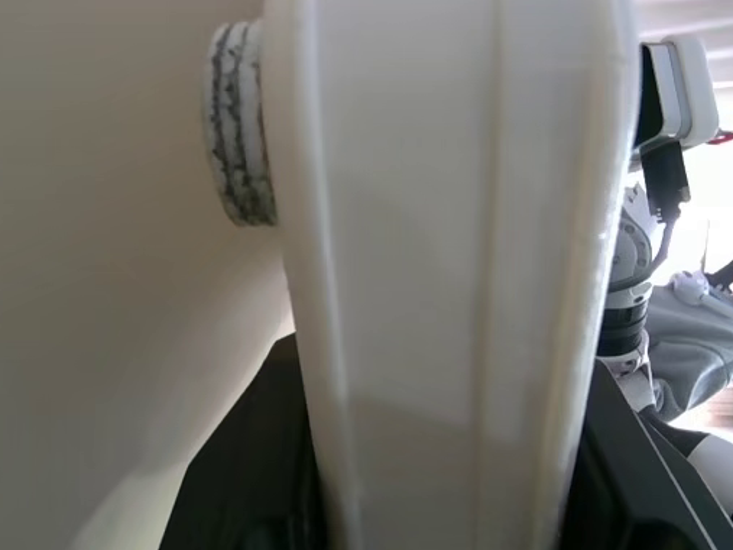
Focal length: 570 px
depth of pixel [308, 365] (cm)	5.8
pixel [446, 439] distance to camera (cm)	5.8
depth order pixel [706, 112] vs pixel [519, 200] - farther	pixel [706, 112]
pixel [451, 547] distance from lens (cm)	6.4
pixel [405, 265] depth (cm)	5.6
